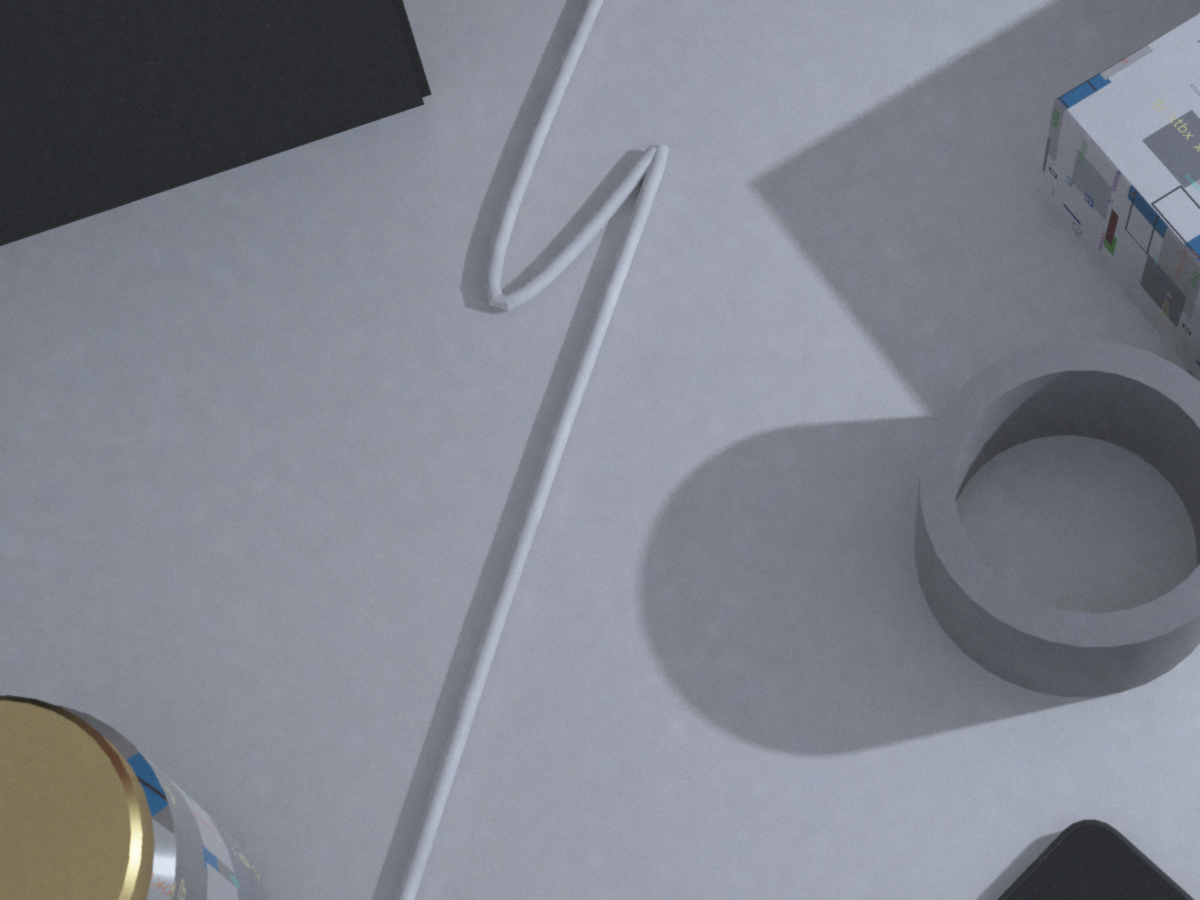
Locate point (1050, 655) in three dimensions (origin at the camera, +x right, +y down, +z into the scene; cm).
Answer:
(12.9, 5.9, 62.3)

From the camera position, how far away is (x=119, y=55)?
68.5 cm

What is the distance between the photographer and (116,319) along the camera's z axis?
2.422 ft

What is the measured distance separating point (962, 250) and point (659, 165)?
105 mm

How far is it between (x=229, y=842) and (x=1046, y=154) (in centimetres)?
33.3

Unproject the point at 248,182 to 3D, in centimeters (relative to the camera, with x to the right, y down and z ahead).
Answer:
(-12.2, -9.3, 75.5)

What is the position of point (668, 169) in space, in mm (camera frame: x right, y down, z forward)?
(23, -95, 741)

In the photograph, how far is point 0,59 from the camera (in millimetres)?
668

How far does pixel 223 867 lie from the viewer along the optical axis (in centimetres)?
59.7

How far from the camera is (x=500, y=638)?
67.9cm

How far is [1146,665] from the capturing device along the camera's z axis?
634 mm

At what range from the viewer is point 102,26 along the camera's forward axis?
670 mm

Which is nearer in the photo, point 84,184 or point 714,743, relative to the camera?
point 714,743

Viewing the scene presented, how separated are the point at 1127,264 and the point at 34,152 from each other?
356 mm

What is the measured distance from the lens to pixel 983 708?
656 mm

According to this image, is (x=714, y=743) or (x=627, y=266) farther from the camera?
(x=627, y=266)

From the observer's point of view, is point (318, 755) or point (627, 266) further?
point (627, 266)

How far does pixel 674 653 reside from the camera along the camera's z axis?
26.46 inches

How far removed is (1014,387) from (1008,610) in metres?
0.070

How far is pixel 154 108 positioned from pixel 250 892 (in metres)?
0.259

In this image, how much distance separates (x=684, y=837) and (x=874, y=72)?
273 mm
